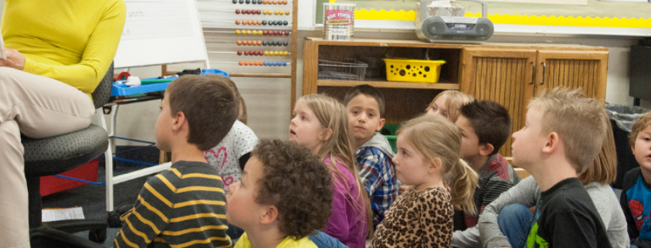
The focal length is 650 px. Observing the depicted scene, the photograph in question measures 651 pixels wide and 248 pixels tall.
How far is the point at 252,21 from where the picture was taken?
3.36 meters

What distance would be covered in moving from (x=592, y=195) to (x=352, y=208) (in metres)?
0.59

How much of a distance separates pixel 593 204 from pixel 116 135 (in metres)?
2.77

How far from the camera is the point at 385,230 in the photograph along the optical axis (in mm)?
1505

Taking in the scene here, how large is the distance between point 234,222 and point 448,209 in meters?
0.54

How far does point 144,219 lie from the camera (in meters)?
1.21

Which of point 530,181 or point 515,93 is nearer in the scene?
point 530,181

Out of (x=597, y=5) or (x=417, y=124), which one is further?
(x=597, y=5)

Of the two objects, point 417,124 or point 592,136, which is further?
point 417,124

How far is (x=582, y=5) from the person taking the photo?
3.58 meters

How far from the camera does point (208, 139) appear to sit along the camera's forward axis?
4.25 ft

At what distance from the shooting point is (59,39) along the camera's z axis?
1.86m

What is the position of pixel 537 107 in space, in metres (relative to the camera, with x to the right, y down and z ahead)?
(0.42, -0.03, 1.31)

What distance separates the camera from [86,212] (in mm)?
2390

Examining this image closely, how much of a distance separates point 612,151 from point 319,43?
1.94 meters

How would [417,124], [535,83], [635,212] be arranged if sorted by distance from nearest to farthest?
[417,124]
[635,212]
[535,83]

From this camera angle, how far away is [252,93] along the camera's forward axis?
355cm

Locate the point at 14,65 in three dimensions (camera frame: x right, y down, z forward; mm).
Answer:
(-799, -151, 1641)

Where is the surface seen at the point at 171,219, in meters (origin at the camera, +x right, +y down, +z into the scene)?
(-0.29, 0.18, 1.22)

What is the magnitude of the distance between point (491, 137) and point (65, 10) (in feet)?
4.28

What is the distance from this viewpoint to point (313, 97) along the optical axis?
1853mm

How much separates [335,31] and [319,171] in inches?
83.8

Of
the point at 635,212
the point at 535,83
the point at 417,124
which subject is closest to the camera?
the point at 417,124
